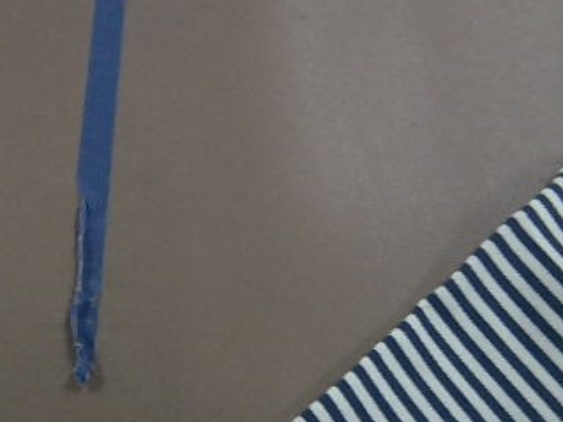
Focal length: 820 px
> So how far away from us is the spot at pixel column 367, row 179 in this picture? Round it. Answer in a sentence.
Looking through the camera, the spot at pixel column 367, row 179 is about 10 inches away.
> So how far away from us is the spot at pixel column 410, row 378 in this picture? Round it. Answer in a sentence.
Looking through the camera, the spot at pixel column 410, row 378 is about 9 inches away.
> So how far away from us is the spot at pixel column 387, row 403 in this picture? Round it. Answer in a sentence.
Looking through the camera, the spot at pixel column 387, row 403 is about 9 inches away.
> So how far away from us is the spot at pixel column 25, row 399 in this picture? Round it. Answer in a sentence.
Looking through the camera, the spot at pixel column 25, row 399 is about 8 inches away.
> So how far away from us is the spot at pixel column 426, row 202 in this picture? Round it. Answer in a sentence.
Looking through the camera, the spot at pixel column 426, row 202 is about 10 inches away.
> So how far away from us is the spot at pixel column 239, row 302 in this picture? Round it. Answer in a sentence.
Looking through the camera, the spot at pixel column 239, row 302 is about 9 inches away.
